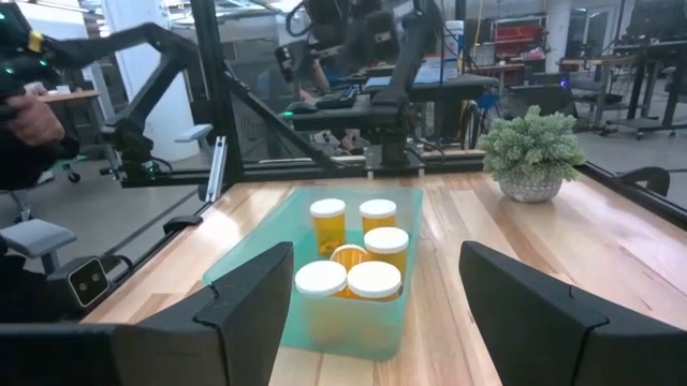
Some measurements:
(1) Measure how far point x=242, y=179 and point x=82, y=232 are from each other. Use m. Tell me briefly.
Solution: That's roughly 2.1 m.
(2) Which of these is closer to the viewer: point x=603, y=50 or point x=300, y=159? Tell me briefly.
Solution: That's point x=300, y=159.
(3) does point x=484, y=83 exceed 0.6 m in distance from the camera
(yes/no)
Solution: yes
(4) What's the distance from my viewpoint to point x=82, y=232? Use m. Tell me briefly.
Solution: Roughly 2.3 m from the viewpoint.
(5) Could you work out the distance between point x=563, y=55 and point x=202, y=296? Use m. Tell me briefly.
Solution: It comes to 4.5 m.
(6) Pick the farther one: point x=563, y=55 or point x=202, y=296. Tell me briefly.
Solution: My answer is point x=563, y=55.
(7) Quick one: depth of point x=242, y=179? Use m. Tell me briefly.
Solution: I'd estimate 0.8 m.
